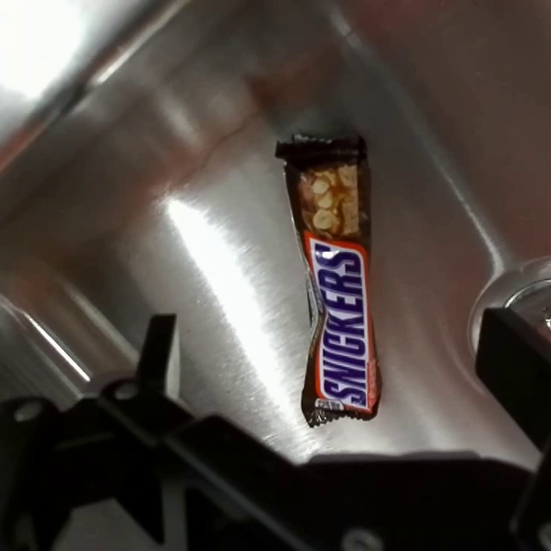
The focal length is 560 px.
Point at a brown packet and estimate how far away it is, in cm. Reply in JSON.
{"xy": [328, 177], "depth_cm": 20.9}
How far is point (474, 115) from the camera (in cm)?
21.4
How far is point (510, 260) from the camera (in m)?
0.234
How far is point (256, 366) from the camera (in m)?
0.273
